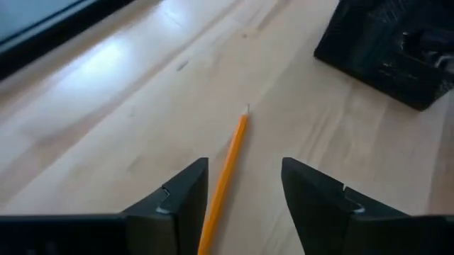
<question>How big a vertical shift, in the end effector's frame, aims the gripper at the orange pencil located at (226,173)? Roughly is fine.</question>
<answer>down: 3 centimeters</answer>
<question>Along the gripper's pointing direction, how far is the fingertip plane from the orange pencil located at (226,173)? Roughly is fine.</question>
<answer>4 centimeters</answer>
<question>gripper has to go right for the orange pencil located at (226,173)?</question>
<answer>no</answer>
